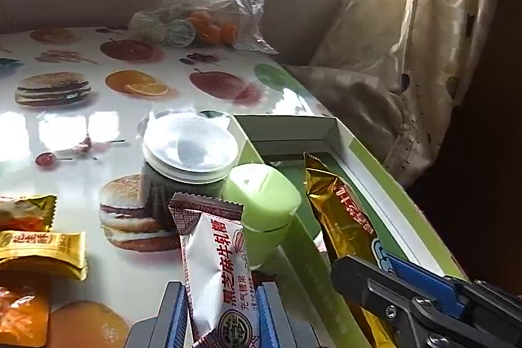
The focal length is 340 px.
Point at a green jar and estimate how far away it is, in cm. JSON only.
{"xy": [264, 203], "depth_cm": 21.3}
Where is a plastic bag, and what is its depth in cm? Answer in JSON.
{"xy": [210, 1], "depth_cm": 45.9}
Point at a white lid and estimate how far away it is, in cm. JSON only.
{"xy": [191, 156], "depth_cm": 23.3}
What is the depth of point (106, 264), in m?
0.227
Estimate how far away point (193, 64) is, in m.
0.475
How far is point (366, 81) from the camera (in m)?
0.664
